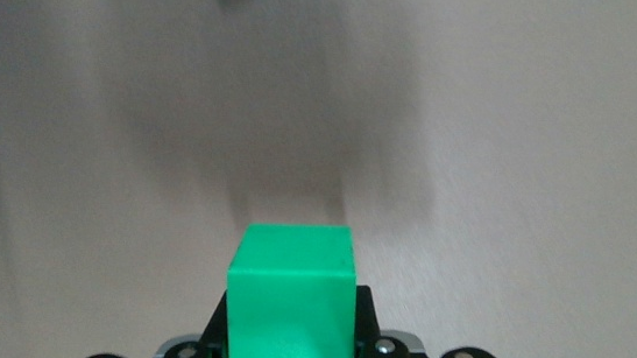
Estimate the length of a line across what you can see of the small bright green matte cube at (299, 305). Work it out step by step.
Physical size: about 3.3 cm
Edge pixels: (228, 304), (355, 307)
Apparent size = sqrt((355 - 228)^2 + (307 - 304)^2) = 127 px
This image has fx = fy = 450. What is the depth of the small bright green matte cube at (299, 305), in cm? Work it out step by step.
Distance = focal length * physical size / apparent size = 450 * 3.3 / 127 = 11.7 cm
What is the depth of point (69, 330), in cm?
21.5
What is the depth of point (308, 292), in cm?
11.6
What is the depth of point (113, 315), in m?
0.213
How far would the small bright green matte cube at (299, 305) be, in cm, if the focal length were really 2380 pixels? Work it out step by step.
Distance = focal length * physical size / apparent size = 2380 * 3.3 / 127 = 61.8 cm
